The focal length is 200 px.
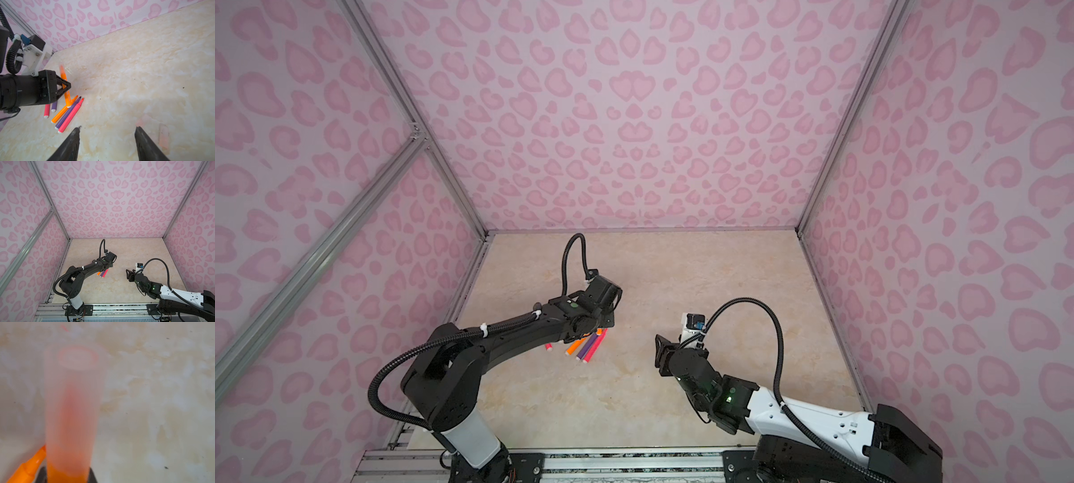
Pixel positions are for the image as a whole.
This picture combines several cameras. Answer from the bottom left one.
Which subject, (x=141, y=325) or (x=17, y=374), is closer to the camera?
(x=17, y=374)

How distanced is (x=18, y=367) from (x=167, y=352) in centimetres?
13.7

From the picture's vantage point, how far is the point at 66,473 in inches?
3.04

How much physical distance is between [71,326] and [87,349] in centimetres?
2.6

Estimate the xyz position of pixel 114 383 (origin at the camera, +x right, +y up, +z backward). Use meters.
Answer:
(0.005, 0.017, -0.180)

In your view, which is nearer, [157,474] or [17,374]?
[17,374]

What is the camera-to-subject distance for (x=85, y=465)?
0.080 m

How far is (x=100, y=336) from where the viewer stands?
0.585ft

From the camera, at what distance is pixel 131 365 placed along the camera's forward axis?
7.23 inches

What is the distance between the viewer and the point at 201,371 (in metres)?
0.196

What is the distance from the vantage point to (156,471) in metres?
0.186

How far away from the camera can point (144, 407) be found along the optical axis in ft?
0.608

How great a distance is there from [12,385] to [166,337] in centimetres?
14.8

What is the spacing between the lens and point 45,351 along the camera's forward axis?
16.7 cm

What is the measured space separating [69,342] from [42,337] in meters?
0.025

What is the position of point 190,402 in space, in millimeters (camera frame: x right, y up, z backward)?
(69, 2, -193)

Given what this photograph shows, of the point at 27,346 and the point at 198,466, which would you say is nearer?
the point at 27,346
